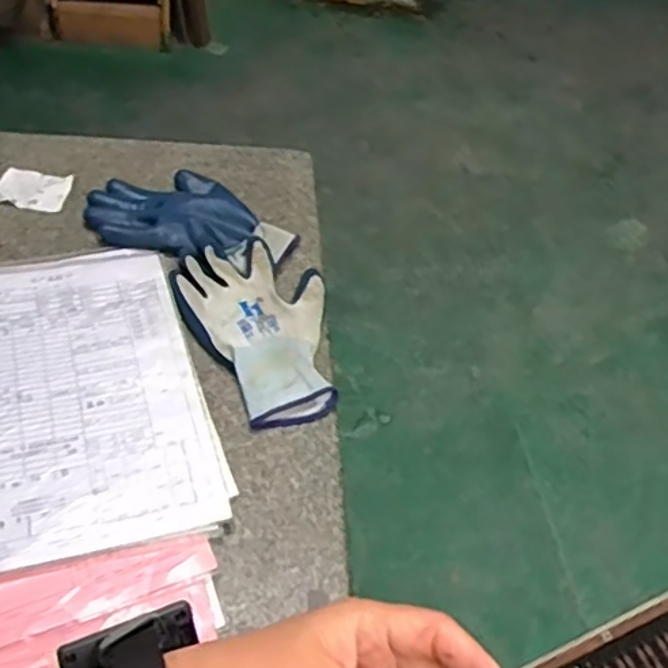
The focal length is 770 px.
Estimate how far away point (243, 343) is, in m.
0.689
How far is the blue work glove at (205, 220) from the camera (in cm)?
80.6
